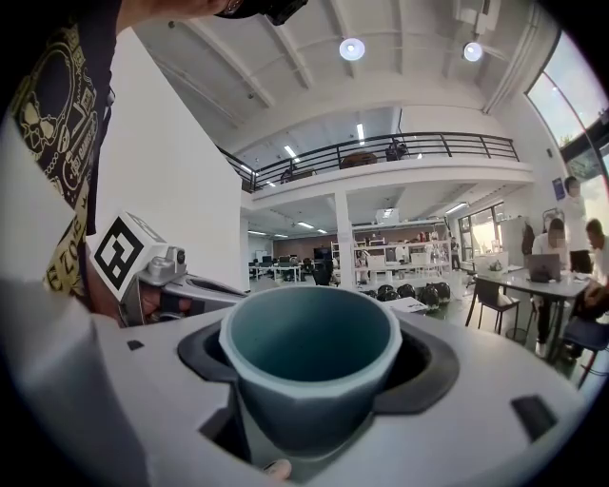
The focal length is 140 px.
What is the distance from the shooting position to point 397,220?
99.03 inches

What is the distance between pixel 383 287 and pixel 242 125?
6721 mm

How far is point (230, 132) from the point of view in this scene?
4.457 metres

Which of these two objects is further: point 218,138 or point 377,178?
point 218,138

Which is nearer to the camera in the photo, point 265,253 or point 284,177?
point 284,177

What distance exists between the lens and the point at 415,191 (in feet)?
10.158

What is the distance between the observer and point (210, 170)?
3.727ft

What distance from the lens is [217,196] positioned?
123.2cm

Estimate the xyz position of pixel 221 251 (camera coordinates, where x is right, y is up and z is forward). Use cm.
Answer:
(-84.0, -11.3, 125.0)

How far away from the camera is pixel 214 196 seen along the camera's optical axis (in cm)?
119.4

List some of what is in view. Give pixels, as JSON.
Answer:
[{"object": "cup", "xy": [309, 366]}]

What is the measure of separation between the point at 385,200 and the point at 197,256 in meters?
4.508

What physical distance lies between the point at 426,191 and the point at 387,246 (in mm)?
2208

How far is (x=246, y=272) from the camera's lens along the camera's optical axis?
5.024 metres

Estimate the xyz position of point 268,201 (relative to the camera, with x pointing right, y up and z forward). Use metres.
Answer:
(-1.036, 0.994, 3.559)

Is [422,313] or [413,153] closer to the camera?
[422,313]

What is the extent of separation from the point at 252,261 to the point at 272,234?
1707 mm

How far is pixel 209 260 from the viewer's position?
1.101m
